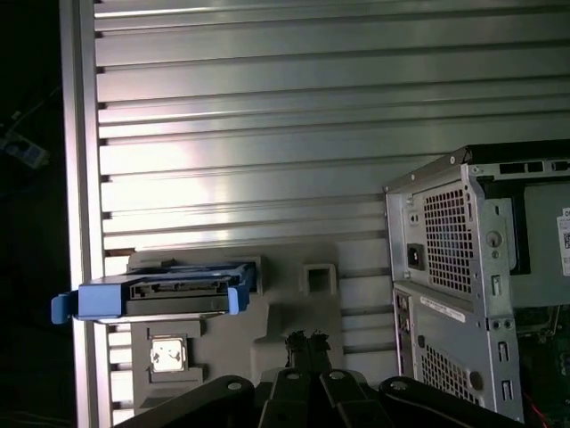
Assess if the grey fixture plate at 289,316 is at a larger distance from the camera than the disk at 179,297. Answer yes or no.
yes
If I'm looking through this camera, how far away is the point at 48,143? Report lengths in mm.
about 1193 mm
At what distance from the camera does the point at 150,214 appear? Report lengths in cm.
about 37.4 cm
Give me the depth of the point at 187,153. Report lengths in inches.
about 14.9 in
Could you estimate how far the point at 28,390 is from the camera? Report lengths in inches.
about 45.6 in
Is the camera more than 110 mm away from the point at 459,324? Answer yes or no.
yes
